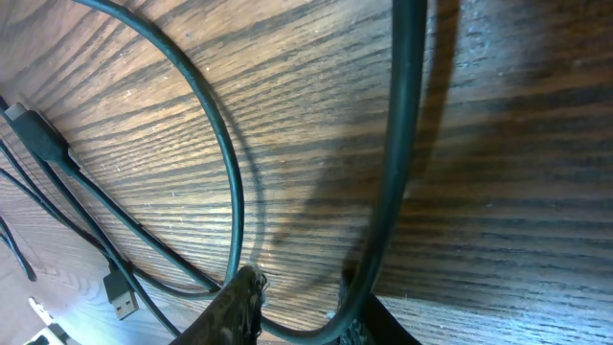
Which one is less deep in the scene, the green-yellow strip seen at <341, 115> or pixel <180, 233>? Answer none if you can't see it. none
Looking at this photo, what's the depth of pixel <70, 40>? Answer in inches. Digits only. 4
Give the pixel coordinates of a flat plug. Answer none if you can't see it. <120, 291>
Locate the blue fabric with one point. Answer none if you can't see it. none
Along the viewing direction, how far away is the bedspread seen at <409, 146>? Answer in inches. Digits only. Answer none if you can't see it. none
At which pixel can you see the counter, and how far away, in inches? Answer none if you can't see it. <536, 193>, 2 inches
